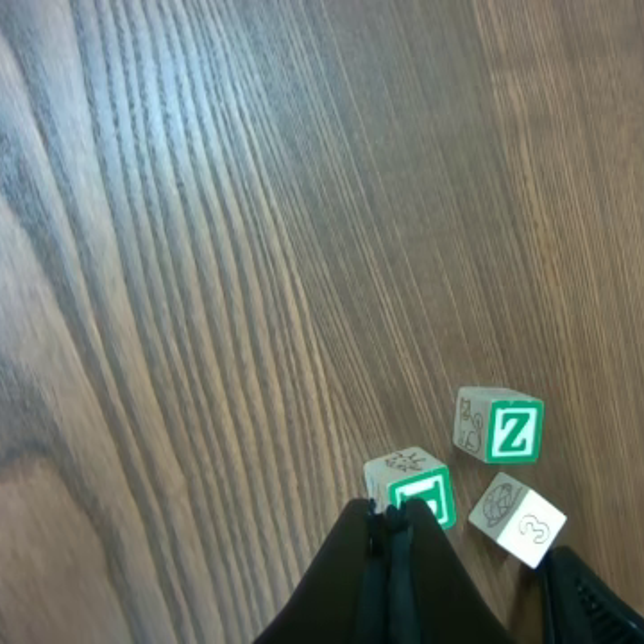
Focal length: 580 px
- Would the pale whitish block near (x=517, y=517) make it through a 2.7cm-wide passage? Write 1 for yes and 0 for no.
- 0
